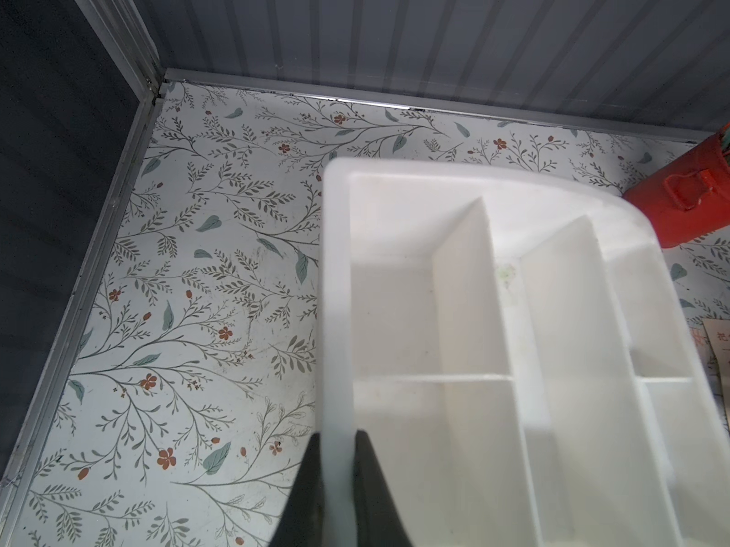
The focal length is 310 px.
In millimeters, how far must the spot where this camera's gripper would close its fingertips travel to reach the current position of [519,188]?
135

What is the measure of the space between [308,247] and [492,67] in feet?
1.203

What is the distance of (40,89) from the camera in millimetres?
302

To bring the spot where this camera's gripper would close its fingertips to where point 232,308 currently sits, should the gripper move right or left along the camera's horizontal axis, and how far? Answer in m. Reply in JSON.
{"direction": "left", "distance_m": 0.150}

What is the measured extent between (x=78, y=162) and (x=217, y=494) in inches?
16.08

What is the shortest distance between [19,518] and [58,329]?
183mm

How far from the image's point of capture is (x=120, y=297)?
1.100 ft

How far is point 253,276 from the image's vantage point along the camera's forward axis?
36.5 centimetres

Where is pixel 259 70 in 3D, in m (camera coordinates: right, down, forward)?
(-0.170, -0.303, 0.473)

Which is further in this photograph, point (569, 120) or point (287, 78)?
point (569, 120)

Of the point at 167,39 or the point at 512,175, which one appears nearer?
the point at 512,175

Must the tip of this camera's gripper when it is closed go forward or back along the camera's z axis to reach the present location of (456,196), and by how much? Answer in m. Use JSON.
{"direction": "forward", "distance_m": 0.060}

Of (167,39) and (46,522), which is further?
(167,39)

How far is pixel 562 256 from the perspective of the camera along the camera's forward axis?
0.590ft

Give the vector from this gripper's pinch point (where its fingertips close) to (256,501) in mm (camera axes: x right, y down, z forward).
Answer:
(-101, 164, 203)

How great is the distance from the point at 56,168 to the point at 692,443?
574mm

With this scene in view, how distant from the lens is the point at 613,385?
0.157m

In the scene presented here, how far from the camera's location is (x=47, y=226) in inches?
12.72

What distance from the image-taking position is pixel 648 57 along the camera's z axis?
1.478 feet

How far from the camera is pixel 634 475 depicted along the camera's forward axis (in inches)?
5.83

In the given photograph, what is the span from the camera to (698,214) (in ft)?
1.276

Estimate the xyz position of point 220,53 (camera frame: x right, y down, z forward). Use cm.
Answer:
(-22.2, -31.5, 44.7)

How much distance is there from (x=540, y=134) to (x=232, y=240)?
0.475m

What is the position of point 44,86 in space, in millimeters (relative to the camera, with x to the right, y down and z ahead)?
(-358, -196, 308)

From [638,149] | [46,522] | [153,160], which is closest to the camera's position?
[46,522]

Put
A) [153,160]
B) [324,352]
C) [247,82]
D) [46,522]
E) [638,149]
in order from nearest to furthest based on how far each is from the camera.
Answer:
[324,352] → [46,522] → [153,160] → [247,82] → [638,149]

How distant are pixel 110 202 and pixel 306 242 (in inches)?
11.46
